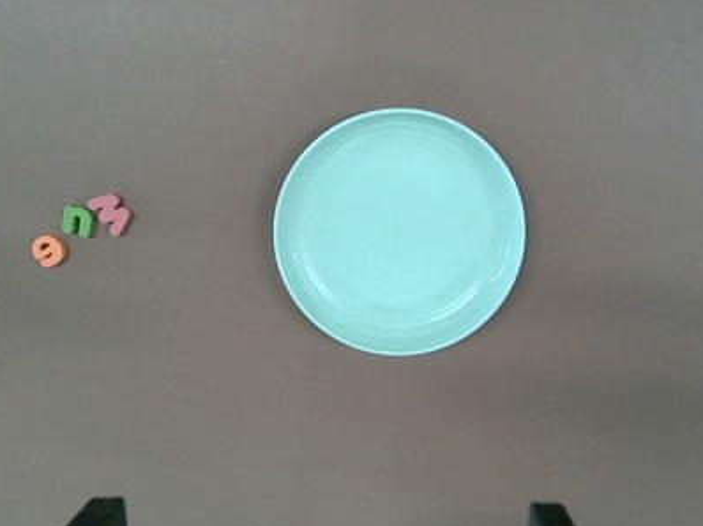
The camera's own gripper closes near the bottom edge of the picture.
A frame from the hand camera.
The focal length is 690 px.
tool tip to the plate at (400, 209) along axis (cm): 39.9
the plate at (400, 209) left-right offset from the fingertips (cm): right: 3.2
